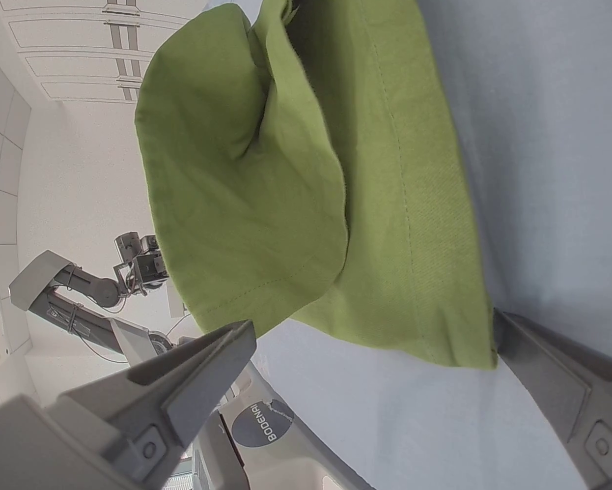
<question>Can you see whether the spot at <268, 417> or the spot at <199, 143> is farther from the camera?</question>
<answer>the spot at <268, 417></answer>
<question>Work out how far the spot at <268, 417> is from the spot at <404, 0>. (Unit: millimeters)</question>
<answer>383 millimeters</answer>
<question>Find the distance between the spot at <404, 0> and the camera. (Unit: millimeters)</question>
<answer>58 millimeters</answer>
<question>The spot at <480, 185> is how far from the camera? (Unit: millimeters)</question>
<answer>64 millimeters</answer>
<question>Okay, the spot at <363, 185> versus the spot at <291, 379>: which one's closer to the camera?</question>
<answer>the spot at <363, 185></answer>
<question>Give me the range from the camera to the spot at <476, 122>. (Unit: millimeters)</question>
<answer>61 millimeters</answer>
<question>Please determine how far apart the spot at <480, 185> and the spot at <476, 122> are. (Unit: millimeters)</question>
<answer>21 millimeters</answer>
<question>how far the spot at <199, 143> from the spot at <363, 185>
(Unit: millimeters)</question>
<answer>125 millimeters</answer>
